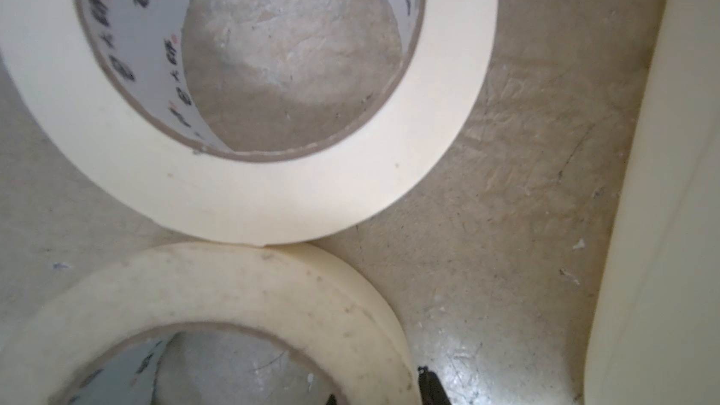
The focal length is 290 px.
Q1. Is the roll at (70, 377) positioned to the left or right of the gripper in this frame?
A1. Left, that's it.

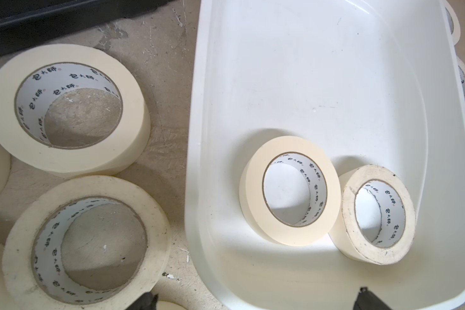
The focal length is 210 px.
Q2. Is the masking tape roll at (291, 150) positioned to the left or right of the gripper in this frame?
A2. Right, that's it.

